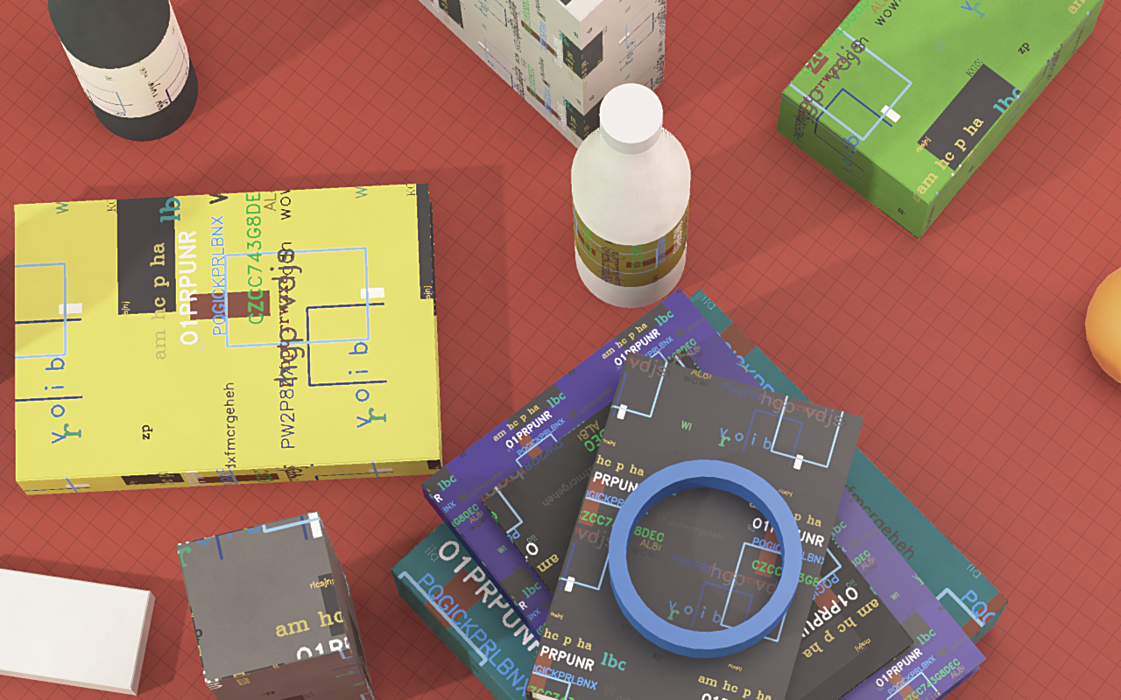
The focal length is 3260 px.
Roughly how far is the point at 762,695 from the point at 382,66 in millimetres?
447

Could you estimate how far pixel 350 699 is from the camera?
65.44 inches

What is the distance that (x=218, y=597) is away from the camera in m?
1.54

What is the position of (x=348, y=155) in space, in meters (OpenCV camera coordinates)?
(-0.117, -0.107, 1.792)

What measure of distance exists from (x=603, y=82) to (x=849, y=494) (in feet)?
0.84

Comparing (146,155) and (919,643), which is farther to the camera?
(146,155)

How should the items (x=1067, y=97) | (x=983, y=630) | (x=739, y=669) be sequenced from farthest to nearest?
1. (x=1067, y=97)
2. (x=983, y=630)
3. (x=739, y=669)

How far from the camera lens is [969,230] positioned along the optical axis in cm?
177.4

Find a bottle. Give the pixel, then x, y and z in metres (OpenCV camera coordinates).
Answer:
(631,201), at (0.035, -0.073, 1.613)

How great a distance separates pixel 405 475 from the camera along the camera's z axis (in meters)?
1.74

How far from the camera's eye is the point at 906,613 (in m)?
1.62

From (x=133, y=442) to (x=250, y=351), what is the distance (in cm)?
7.8

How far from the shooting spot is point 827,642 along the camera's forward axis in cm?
160.5

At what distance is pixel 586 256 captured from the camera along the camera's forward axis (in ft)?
5.62

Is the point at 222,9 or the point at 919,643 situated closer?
the point at 919,643

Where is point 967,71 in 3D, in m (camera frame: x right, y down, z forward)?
(0.216, -0.148, 1.730)

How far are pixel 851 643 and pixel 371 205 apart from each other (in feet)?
1.18

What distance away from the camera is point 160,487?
5.721 feet
